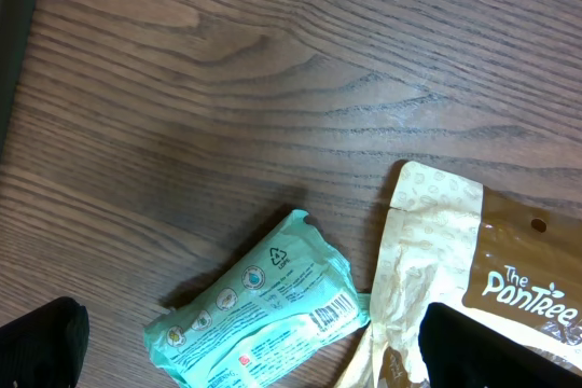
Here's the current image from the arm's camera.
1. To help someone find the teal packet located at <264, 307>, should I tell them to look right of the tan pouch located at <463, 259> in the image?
no
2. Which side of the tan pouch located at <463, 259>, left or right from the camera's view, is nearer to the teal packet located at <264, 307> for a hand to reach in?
left
